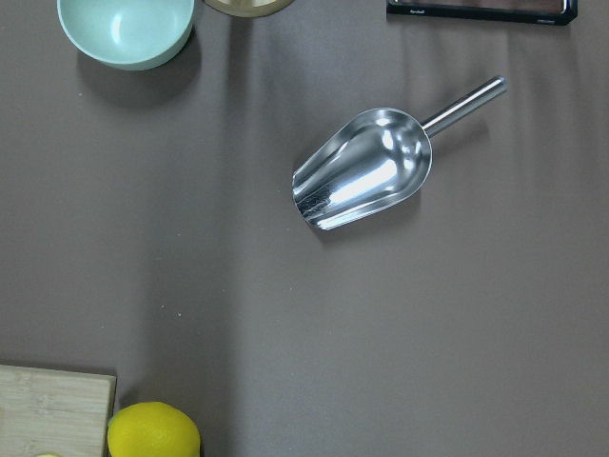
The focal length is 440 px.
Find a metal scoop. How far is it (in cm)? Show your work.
Location: (375, 162)
Edge pixels: (372, 109), (426, 175)
Apparent size = √((426 − 372)² + (175 − 109)²) = 85 px
True size ≈ 8.7 cm
Depth = focal length × true size ÷ apparent size = 440 × 8.7 ÷ 85 = 45.0 cm
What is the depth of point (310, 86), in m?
0.49
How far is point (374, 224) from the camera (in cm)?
47.2
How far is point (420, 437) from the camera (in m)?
0.45
